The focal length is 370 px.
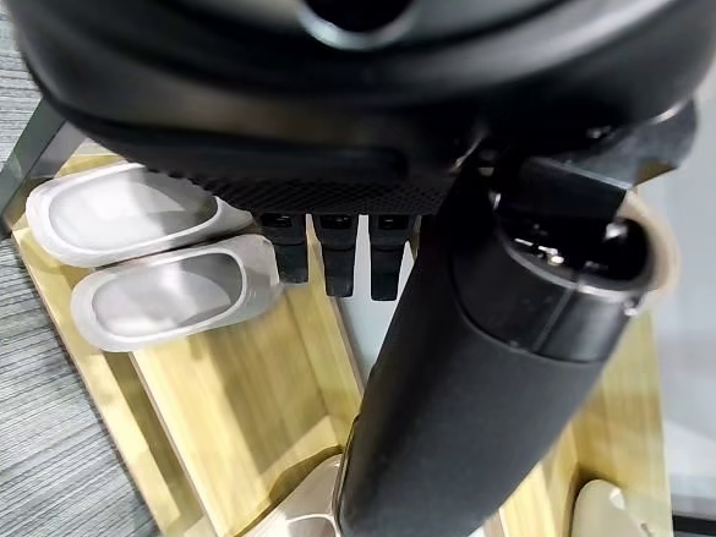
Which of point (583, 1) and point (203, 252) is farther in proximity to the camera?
point (203, 252)

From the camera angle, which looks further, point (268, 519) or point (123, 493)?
point (123, 493)

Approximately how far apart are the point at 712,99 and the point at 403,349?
0.364m

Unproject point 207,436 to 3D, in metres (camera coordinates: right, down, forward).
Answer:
(-0.167, 0.187, 0.409)

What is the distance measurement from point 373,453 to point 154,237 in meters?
0.342

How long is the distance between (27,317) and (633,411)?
73.5 cm

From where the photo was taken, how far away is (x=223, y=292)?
15.63 inches

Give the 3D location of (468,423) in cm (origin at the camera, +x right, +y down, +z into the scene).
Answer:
(1.8, 2.6, 6.0)

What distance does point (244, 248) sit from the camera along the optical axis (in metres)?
0.395

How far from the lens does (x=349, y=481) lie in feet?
0.274

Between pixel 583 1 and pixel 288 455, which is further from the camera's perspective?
pixel 288 455

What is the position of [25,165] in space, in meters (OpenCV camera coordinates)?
(-0.254, -0.078, 0.296)

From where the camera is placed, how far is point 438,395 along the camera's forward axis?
0.197 feet

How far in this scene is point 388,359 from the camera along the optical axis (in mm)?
70

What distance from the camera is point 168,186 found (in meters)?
0.363

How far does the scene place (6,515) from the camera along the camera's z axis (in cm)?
46.4

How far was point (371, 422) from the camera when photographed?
74mm

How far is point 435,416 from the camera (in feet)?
0.202

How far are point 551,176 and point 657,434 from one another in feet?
1.352

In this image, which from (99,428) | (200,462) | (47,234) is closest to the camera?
(47,234)

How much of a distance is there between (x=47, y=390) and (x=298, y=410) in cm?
34.4

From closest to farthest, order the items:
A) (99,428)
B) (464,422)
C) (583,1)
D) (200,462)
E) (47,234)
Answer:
(583,1), (464,422), (47,234), (200,462), (99,428)
